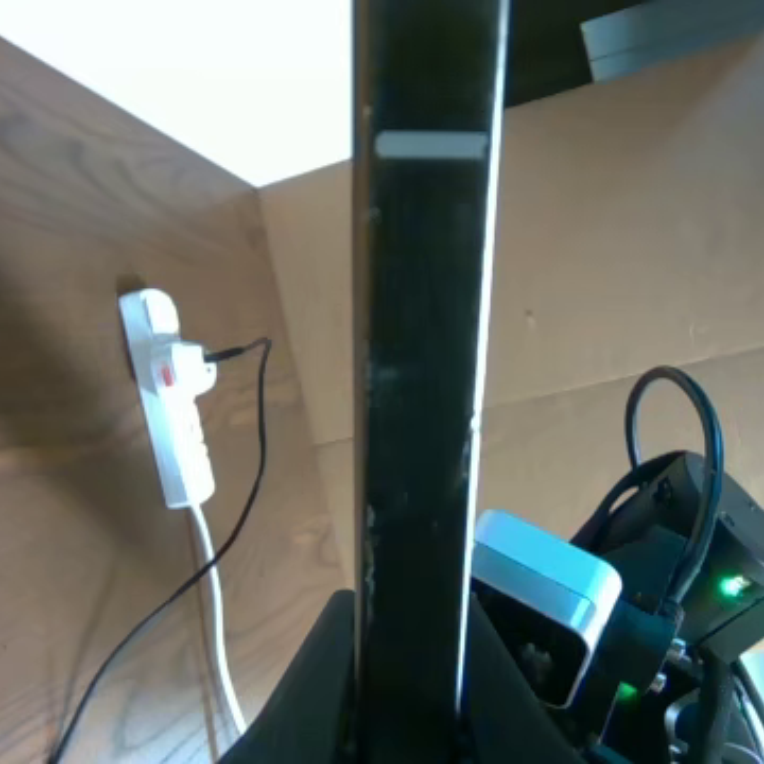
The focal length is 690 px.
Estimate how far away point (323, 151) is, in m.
1.010
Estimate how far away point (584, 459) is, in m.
0.989
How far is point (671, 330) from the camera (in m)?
0.950
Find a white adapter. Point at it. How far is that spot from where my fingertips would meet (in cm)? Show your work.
Where the fingertips would meet: at (401, 627), depth ~ 9.5 cm
White adapter: at (175, 372), depth ~ 61.9 cm
Forward = object depth - fingertip depth = 61.9 - 9.5 = 52.4 cm
Right of the fingertips ~ -20.9 cm
Down from the fingertips ~ -4.4 cm
Total distance = sqrt(forward**2 + right**2 + down**2) = sqrt(52.4**2 + (-20.9)**2 + (-4.4)**2) = 56.6 cm
